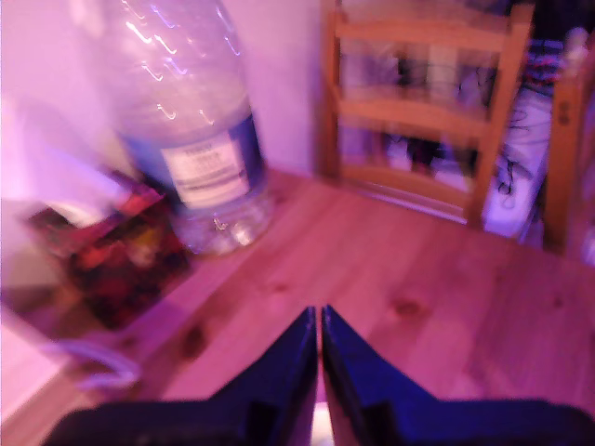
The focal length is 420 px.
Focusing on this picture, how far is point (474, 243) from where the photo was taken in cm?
49.7

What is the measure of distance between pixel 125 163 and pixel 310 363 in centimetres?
40.3

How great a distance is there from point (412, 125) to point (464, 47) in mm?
126

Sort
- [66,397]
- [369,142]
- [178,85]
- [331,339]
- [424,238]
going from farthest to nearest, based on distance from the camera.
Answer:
1. [369,142]
2. [424,238]
3. [178,85]
4. [66,397]
5. [331,339]

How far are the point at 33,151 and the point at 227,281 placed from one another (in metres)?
0.238

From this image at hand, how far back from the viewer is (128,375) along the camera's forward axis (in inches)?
16.29

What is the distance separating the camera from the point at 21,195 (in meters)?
0.332

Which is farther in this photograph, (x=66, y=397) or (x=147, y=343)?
(x=147, y=343)

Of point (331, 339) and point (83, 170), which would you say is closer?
point (331, 339)

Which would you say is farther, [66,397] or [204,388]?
[204,388]

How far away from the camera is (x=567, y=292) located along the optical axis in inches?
17.28

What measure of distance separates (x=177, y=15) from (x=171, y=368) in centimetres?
32.1

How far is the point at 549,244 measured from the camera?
495 mm

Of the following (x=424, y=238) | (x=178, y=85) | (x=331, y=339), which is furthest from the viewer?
(x=424, y=238)

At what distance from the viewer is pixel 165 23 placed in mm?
324

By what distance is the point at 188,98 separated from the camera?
0.356 metres

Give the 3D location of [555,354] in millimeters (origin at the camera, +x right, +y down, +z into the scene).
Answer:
(238, 119, 393)

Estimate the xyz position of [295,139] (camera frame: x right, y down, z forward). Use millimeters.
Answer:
(-8, -145, 699)

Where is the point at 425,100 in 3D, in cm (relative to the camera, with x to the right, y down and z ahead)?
(17.7, -17.9, 59.7)

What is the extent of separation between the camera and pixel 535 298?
0.437 meters

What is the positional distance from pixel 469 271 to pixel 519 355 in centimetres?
10.4

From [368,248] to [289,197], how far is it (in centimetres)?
14.4

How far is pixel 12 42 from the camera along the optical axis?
0.350 metres
